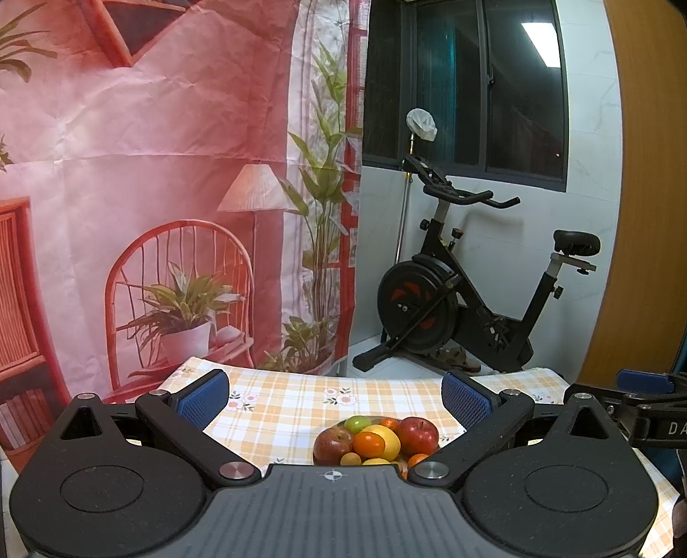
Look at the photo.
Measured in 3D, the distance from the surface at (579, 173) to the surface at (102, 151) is 6 feet.
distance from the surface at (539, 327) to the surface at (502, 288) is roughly 1 foot
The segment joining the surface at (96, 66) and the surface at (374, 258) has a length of 5 feet.
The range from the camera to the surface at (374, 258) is 6 feet.
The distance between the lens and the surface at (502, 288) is 5 feet.
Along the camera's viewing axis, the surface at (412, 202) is 6 feet out.
